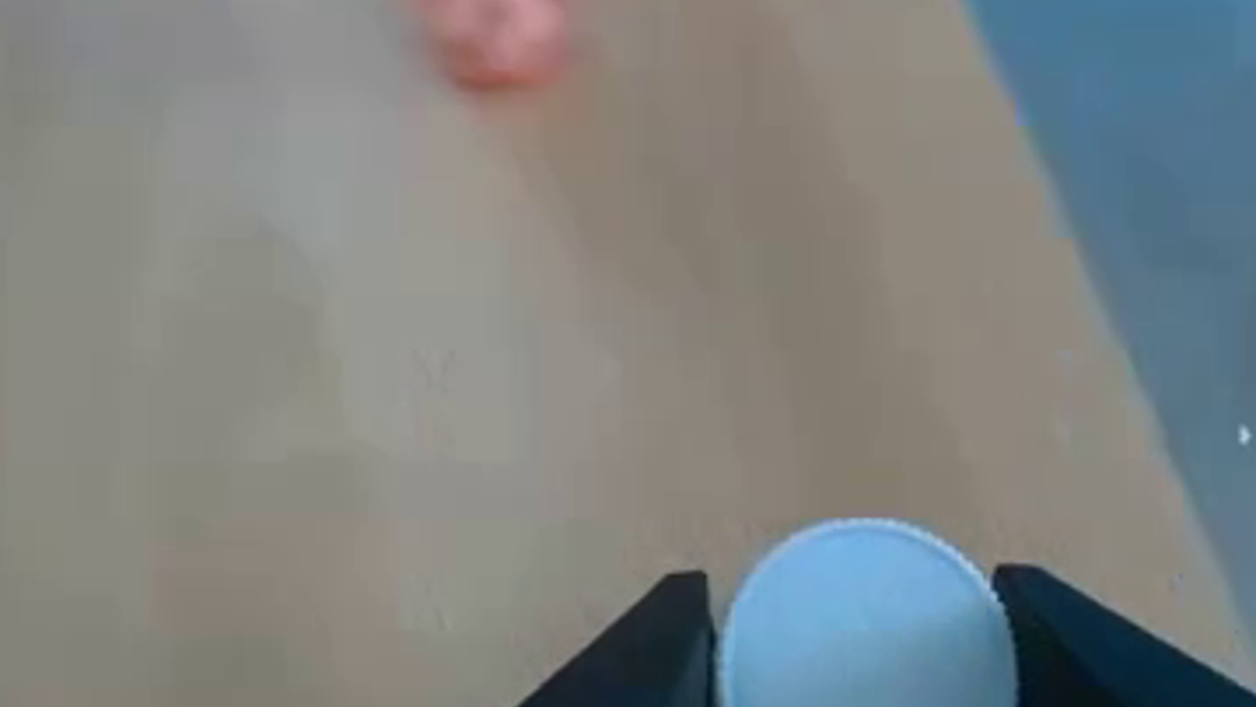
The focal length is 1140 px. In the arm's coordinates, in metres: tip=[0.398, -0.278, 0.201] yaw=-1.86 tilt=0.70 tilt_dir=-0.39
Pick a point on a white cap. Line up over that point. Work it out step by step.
White cap: pixel (862, 635)
Where the gripper would land: (869, 613)
Error right in the picture ~ -0.003 m
Error up in the picture ~ -0.004 m
Picture right, in the arm's axes = (cos(yaw), sin(yaw)) = (cos(-1.86), sin(-1.86)) = (-0.285, -0.958)
Picture up, in the arm's axes = (-sin(yaw), cos(yaw)) = (0.958, -0.285)
Move = error right * picture right + error up * picture up = -0.003 * (-0.285, -0.958) + (-0.004) * (0.958, -0.285) = (-0.003, 0.004) m
Target = tip + move = (0.398, -0.278) + (-0.003, 0.004) = (0.395, -0.274) m
Distance to move = sqrt((-0.003)**2 + 0.004**2) = 0.005 m
Lined up before the move (within 0.02 m)? 0.005 < 0.02, so yes
